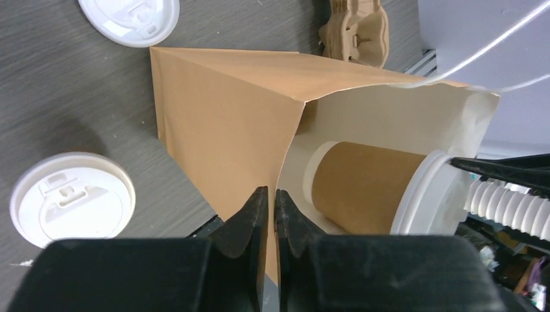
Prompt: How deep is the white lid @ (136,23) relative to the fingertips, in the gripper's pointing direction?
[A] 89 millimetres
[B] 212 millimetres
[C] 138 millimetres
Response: B

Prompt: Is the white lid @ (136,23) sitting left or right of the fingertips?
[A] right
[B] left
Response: B

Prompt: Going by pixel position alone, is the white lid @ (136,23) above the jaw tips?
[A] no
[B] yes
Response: B

